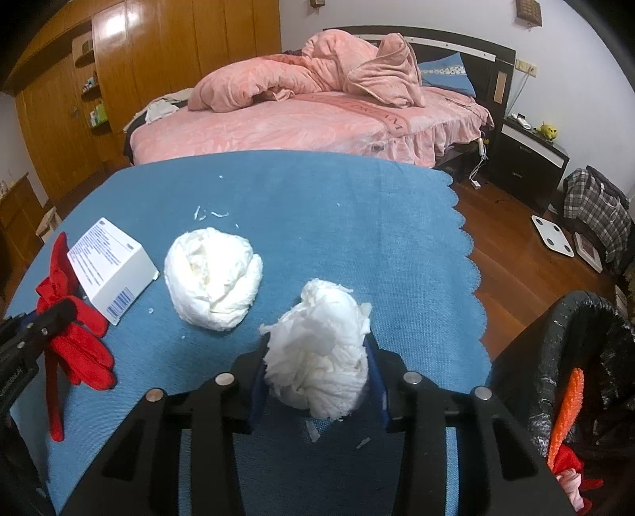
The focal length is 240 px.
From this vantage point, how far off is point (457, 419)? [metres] ~0.060 metres
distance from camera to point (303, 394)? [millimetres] ~87 millimetres
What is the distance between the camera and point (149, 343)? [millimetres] ~122 millimetres
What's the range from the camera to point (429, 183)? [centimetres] ~23.4 centimetres
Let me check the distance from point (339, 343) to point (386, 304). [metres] ~0.059 metres
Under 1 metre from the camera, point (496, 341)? yep
